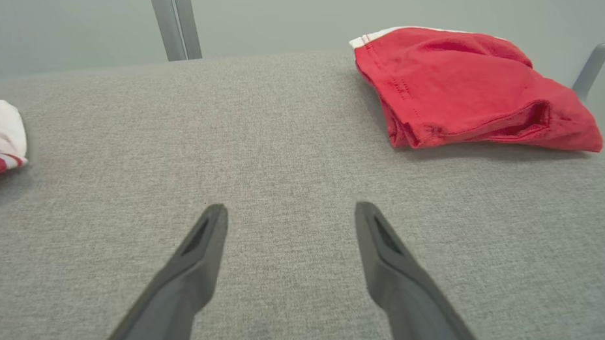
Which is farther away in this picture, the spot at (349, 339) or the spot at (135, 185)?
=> The spot at (135, 185).
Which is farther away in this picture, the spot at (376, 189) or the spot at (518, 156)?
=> The spot at (518, 156).
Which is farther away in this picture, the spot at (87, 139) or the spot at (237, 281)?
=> The spot at (87, 139).
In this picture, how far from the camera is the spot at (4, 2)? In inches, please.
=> 22.1 inches.
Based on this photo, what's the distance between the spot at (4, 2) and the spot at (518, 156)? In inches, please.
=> 33.2 inches.
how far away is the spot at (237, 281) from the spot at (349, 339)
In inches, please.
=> 2.3 inches.
